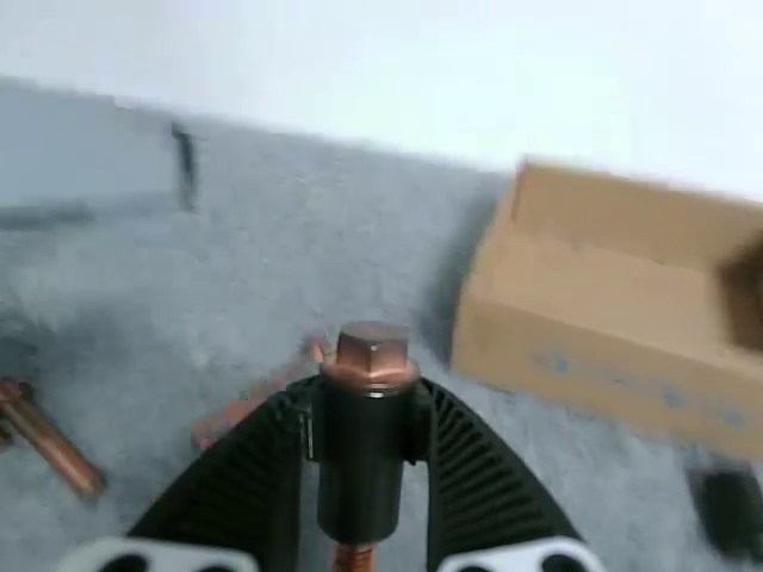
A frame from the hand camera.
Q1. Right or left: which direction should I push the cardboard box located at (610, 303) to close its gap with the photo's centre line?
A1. Left.

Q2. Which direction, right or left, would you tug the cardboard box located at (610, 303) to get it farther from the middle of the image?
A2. Right.

